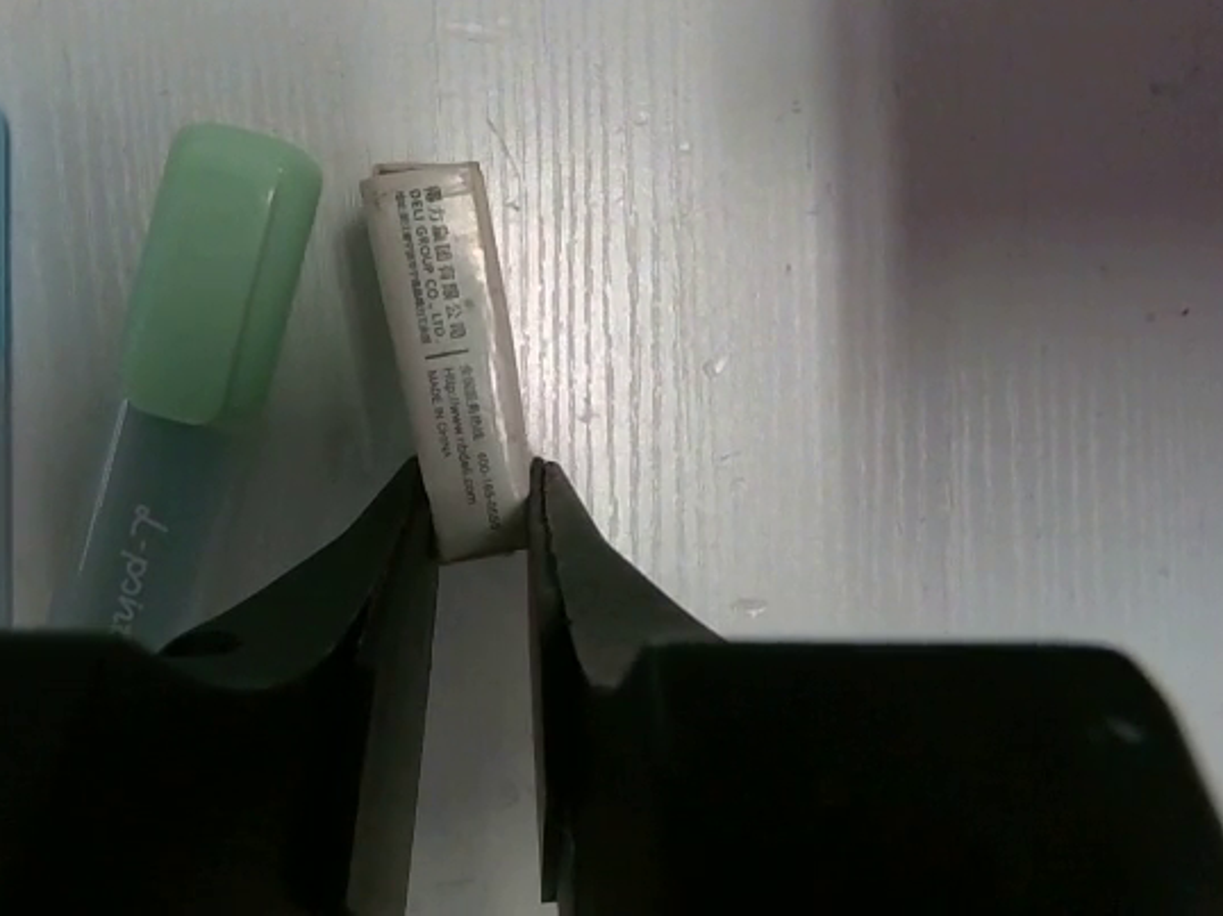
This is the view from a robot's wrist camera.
> Before I go further, how long is the whitish block?
(A) 113 millimetres
(B) 238 millimetres
(C) 500 millimetres
(D) 54 millimetres
D
> I'm about to grab the whitish block. How wide is it?
16 millimetres.
> If I'm looking through this camera, how far away is the whitish block?
(A) 122 millimetres
(B) 64 millimetres
A
